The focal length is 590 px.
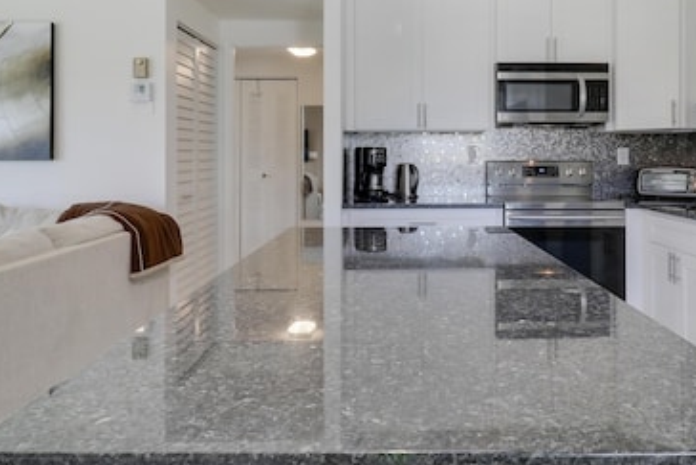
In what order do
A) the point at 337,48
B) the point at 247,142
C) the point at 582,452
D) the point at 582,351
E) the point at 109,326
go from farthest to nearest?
the point at 247,142
the point at 337,48
the point at 109,326
the point at 582,351
the point at 582,452

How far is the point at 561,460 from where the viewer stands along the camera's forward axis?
0.49 meters

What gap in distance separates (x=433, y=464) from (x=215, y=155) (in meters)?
4.09

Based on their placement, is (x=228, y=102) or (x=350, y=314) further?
(x=228, y=102)

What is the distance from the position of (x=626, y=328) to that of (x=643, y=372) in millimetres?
180

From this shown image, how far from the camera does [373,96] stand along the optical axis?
12.1 ft

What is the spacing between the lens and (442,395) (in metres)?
0.61

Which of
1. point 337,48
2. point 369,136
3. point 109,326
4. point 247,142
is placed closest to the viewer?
point 109,326

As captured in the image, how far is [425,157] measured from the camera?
4.01 m

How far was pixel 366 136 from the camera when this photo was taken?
4004 millimetres

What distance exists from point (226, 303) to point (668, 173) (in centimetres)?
337

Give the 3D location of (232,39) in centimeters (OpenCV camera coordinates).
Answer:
(-87, -148, 441)

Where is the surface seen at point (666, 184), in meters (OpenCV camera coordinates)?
(2.00, -0.30, 3.54)

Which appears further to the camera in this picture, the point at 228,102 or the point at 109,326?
the point at 228,102

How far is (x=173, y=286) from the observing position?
146 inches

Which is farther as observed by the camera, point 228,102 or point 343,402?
point 228,102

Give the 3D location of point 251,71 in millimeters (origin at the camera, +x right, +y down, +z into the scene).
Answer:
(-972, -1647, 5918)

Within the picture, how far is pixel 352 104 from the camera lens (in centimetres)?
368

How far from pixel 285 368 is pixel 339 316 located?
235 mm

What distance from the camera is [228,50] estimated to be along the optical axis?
4.42 meters

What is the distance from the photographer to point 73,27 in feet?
11.1

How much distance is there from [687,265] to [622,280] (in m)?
0.58

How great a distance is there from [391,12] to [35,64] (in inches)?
83.2
